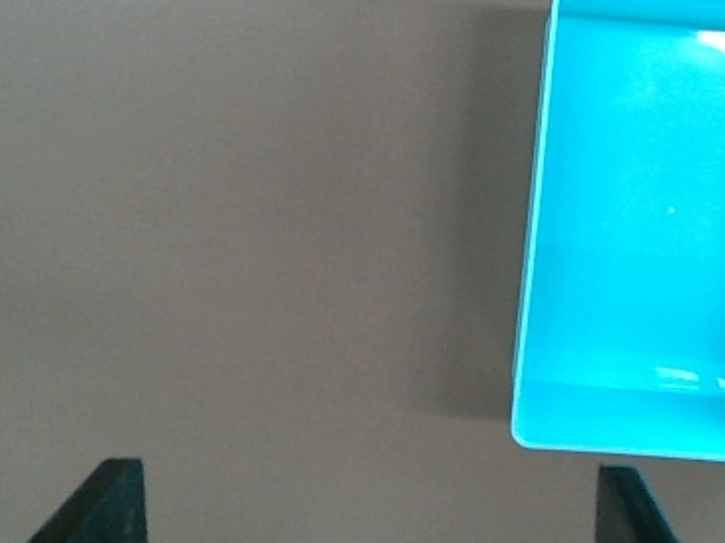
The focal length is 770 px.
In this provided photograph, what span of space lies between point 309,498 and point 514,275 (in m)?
0.260

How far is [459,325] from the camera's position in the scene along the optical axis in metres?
0.634

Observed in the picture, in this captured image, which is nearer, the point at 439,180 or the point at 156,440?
the point at 439,180

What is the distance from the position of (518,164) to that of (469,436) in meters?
0.232

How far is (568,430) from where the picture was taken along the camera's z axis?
1.839 ft

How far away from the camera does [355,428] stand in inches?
26.14

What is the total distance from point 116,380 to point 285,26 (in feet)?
1.073

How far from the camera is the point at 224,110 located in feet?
2.011

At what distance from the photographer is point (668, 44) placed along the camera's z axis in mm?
564

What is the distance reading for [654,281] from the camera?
60.8 centimetres

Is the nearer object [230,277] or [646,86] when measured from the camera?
[646,86]

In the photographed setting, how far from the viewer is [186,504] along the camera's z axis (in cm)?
69.6

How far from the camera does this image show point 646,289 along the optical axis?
2.000ft

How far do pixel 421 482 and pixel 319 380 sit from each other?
0.123 metres

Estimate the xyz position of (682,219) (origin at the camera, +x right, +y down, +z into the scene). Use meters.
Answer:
(0.255, -0.041, 0.593)

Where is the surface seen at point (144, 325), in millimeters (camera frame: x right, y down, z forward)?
(-179, 43, 662)

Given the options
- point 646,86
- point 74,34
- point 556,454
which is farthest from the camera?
point 556,454

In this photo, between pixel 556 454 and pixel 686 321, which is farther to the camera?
pixel 556 454

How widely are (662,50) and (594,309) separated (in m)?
0.212

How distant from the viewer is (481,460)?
659 millimetres

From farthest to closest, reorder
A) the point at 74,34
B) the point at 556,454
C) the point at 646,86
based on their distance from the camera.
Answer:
the point at 556,454 → the point at 74,34 → the point at 646,86

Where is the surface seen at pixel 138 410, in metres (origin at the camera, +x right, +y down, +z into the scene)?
(-0.187, 0.116, 0.680)

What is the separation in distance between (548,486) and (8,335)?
471 millimetres
